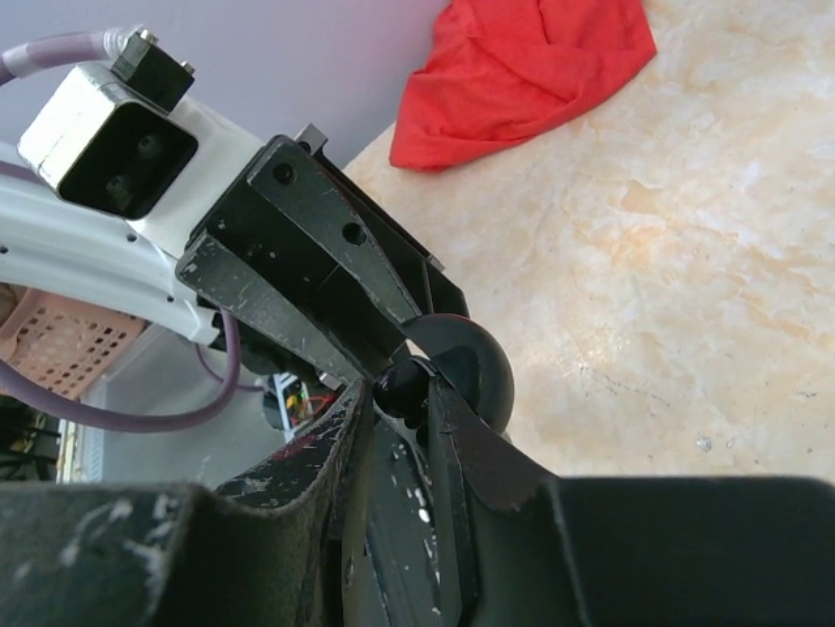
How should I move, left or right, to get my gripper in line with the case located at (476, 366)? right
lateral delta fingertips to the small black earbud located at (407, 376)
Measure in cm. right: 0.1 centimeters
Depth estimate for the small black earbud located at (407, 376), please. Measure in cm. 14.3 centimeters
